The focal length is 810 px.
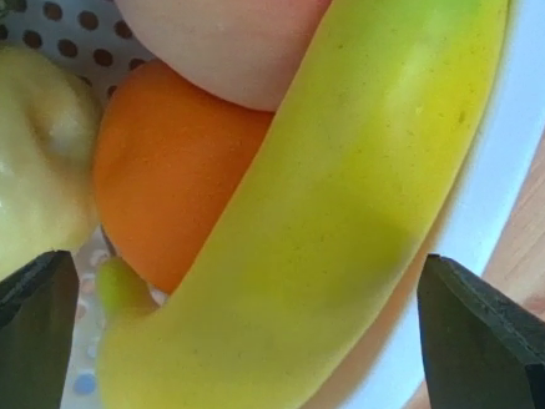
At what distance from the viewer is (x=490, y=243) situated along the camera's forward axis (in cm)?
16.2

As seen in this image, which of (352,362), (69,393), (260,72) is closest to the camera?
(260,72)

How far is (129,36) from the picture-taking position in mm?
245

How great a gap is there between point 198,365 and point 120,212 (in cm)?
4.7

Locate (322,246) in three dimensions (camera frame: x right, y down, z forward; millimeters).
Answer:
(9, 7, 147)

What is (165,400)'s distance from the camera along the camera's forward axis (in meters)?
0.18

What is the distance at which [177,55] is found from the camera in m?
0.17

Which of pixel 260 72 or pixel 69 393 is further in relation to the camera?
pixel 69 393

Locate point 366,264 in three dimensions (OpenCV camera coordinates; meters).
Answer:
(0.017, 0.011, 0.151)

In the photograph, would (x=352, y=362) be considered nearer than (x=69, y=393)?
Yes

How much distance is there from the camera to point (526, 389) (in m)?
0.09

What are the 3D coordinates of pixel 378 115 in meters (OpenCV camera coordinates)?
(0.018, -0.015, 0.136)

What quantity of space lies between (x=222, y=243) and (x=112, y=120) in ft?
0.18

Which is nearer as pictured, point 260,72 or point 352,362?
point 260,72

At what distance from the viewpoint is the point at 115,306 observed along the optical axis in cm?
21.7

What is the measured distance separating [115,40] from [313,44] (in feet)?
0.38

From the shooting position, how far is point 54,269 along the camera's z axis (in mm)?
136

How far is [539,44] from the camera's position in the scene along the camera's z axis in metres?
0.14

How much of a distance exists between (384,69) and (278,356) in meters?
0.06

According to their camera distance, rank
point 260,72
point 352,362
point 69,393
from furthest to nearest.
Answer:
point 69,393 → point 352,362 → point 260,72

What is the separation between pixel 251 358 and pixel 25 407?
0.06 metres

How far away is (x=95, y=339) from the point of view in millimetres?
236

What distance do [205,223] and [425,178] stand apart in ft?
0.19
